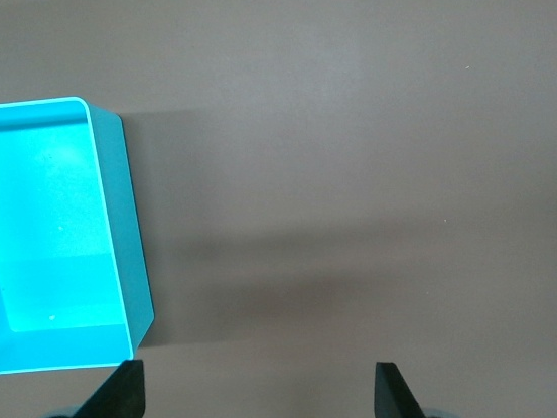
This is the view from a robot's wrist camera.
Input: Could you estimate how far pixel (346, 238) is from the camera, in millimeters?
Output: 543 mm.
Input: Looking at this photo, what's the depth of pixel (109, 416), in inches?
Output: 5 in.
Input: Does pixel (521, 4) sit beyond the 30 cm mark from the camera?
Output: Yes.
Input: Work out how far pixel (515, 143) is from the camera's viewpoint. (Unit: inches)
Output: 20 in.
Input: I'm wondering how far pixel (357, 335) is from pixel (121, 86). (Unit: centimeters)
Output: 48 cm.
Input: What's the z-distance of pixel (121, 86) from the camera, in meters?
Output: 0.52 m.
